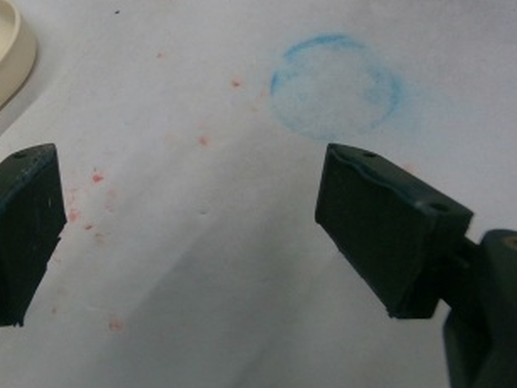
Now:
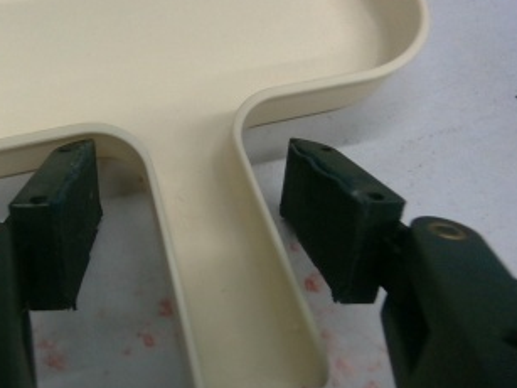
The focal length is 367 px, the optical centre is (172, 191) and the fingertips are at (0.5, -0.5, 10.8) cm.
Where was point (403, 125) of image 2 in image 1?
[60, 67]
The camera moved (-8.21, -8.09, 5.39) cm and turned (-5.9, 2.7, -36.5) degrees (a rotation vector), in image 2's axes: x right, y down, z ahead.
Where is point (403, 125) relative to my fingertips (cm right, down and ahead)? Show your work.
Match in image 1: (60, 67)
Lens distortion: small
Without the rotation = (60, 67) rotated by (5.9, -2.7, 36.5) degrees = (150, -27)
Shift in x = 150 - 403 = -253 px
Pixels from centre = 150 - 172 = -22 px
Depth = (focal length * move right - pixels from centre * move ahead) / shift = (367 * (-8.21) - (-22) * 5.39) / (-253) = (-3013.07 - (-118.58)) / (-253) = -2894.49 / (-253) = 11.4 cm
Right of the camera = (x - centre x) * depth / focal length = (403 - 172) * 11.4 / 367 = 7.2 cm
Down from the camera = (y - centre y) * depth / focal length = (125 - 191) * 11.4 / 367 = -2.1 cm
Offset = (right, down, depth) - fingertips = (7.2, -2.1, 11.4) - (0.5, -0.5, 10.8) = (6.7, -1.6, 0.6) cm
Between the fingers? no
